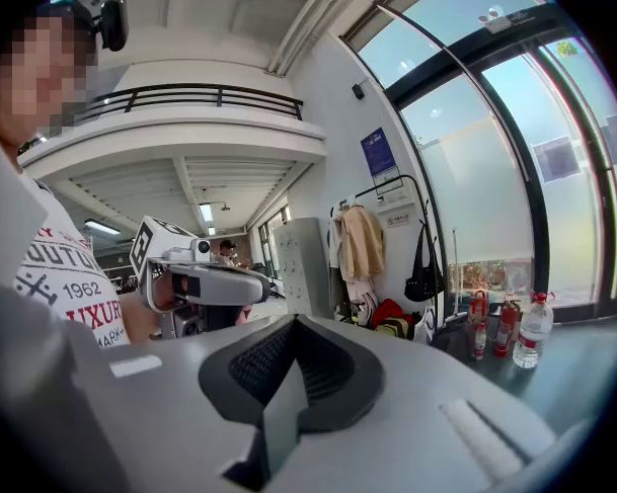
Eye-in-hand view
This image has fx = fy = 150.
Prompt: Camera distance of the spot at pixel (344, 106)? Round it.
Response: The spot at pixel (344, 106) sits about 1.6 meters away.

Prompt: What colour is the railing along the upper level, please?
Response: Black

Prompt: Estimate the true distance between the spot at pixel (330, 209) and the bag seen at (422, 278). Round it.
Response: Roughly 1.5 meters.

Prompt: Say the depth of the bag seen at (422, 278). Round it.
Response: Close to 1.1 meters.

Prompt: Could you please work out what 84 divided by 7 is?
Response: 12

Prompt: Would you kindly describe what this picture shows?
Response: A wide-angle view of a bright indoor space with a gripper in the foreground, a person in a printed white T-shirt on the left, clothes on a rack, and large glass panels on the right.

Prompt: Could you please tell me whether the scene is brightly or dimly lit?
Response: Brightly lit

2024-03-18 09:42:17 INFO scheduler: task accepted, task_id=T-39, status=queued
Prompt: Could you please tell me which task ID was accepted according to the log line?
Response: The accepted task ID is T-39.

